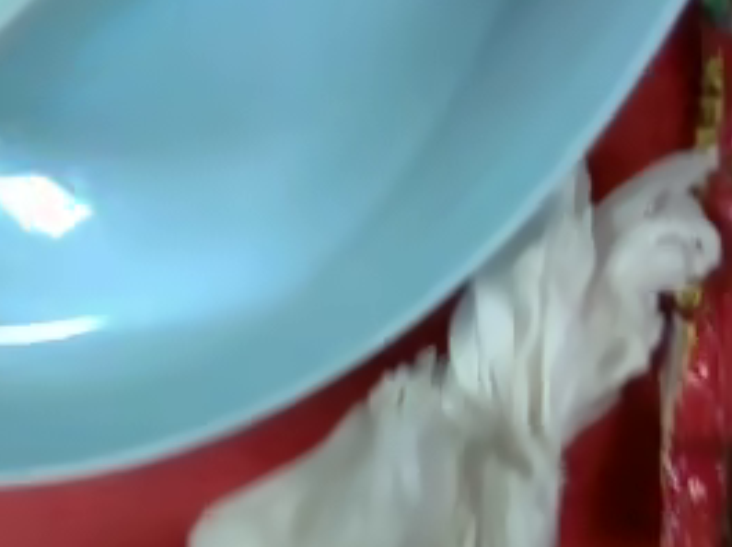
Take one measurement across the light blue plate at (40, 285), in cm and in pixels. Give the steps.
Actual size ~ 6.0 cm
Edges: (58, 1), (211, 434)
Apparent size = sqrt((211 - 58)**2 + (434 - 1)**2) = 459 px
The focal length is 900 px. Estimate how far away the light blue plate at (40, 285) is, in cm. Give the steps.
Depth = focal length * actual size / apparent size = 900 * 6.0 / 459 = 11.8 cm
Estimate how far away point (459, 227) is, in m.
0.098
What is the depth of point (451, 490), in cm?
9.9
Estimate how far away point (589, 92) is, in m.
0.089
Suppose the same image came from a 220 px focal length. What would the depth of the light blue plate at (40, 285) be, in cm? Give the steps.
Depth = focal length * actual size / apparent size = 220 * 6.0 / 459 = 2.9 cm
